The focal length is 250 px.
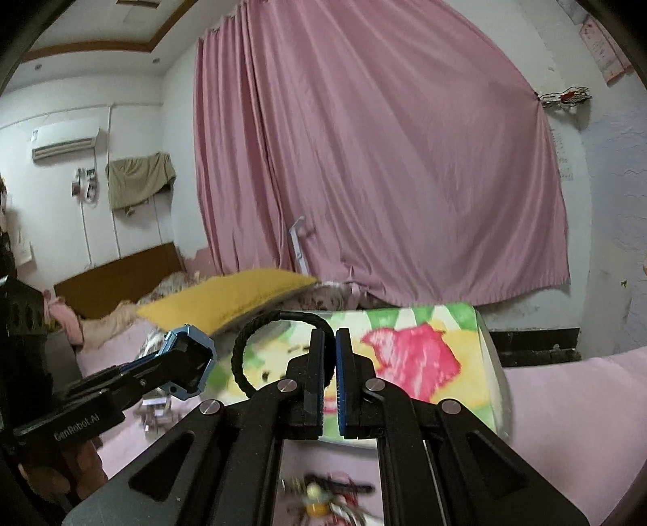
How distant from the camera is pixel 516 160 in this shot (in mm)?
816

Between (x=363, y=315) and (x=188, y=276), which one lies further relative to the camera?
(x=188, y=276)

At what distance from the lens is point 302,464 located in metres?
0.180

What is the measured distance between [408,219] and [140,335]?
1816 millimetres

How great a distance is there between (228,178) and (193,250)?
1.006 m

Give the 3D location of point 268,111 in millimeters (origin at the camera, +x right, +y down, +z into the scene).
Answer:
(-369, -1050, 1340)

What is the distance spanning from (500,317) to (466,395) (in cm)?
123.2

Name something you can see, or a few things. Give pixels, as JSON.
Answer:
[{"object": "black braided hair tie", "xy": [256, 325]}, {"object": "pink cloth", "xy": [574, 413]}]

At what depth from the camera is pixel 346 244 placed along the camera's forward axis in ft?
4.711

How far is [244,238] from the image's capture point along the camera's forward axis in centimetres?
179.6

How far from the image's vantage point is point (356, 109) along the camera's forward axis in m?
1.100

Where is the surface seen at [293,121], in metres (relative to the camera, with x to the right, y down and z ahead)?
(-0.199, -0.932, 1.329)

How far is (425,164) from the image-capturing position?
1.040 metres

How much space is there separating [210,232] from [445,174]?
1.803 m

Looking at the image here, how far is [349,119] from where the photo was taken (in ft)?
3.746

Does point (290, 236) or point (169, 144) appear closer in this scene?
point (290, 236)

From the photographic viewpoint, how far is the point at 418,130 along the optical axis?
0.992 metres

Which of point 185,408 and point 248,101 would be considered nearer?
point 185,408
